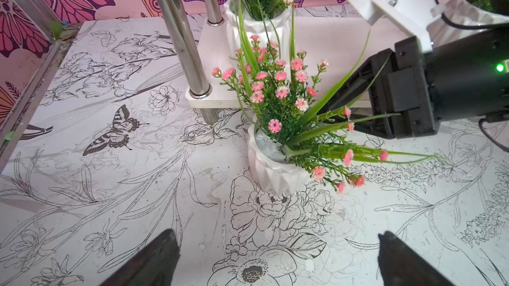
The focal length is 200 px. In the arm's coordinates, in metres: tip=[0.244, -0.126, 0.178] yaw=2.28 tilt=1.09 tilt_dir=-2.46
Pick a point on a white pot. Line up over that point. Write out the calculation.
White pot: at (461, 12)
Spot straight below the gripper: (269, 265)
Offset right in the image ≈ 0.260 m
Offset up in the image ≈ 0.272 m
Image right, in the arm's axes = (cos(yaw), sin(yaw)) = (cos(2.28), sin(2.28)) = (-0.651, 0.759)
Image up, in the arm's axes = (-sin(yaw), cos(yaw)) = (-0.759, -0.651)
Move = offset right × image right + offset up × image up = 0.260 × (-0.651, 0.759) + 0.272 × (-0.759, -0.651) = (-0.376, 0.020) m
New position = tip + move = (0.244, -0.126) + (-0.376, 0.020) = (-0.132, -0.106) m
Length of the move = √((-0.376)² + 0.020²) = 0.377 m
Lined up before the move (within 0.02 m)? 0.377 ≥ 0.02, so no
